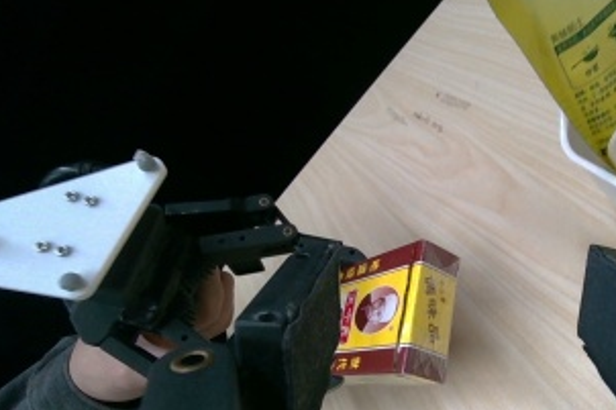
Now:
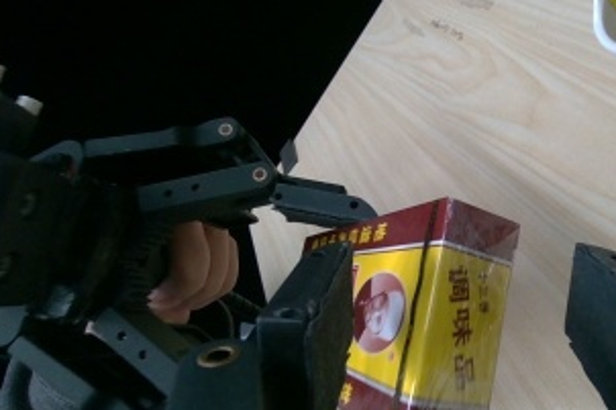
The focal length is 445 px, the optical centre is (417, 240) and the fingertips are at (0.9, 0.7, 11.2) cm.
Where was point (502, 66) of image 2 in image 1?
[477, 158]
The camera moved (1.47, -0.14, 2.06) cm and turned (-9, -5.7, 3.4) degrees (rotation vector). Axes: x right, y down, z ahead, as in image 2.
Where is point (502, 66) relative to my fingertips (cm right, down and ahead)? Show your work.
Same point in image 1: (477, 158)
Lens distortion: small
With the camera's turn undone = (477, 158) rotated by (9, 5.7, -3.4) degrees = (519, 76)
Disparity in x = 519 − 502 = 17 px
Pixels from centre = 519 − 417 = 102 px
Depth = (focal length × move right − pixels from centre × move ahead) / disparity = (445 × 1.47 − 102 × 2.06) / 17 = (654.15 − 210.12) / 17 = 444.03 / 17 = 26.1 cm
Right of the camera = (x − centre x) × depth / focal length = (502 − 417) × 26.1 / 445 = 5.0 cm
Down from the camera = (y − centre y) × depth / focal length = (66 − 240) × 26.1 / 445 = -10.2 cm
From the fingertips = (right, down, depth) − fingertips = (5.0, -10.2, 26.1) − (0.9, 0.7, 11.2) = (4.1, -10.9, 14.9) cm
Between the fingers? no
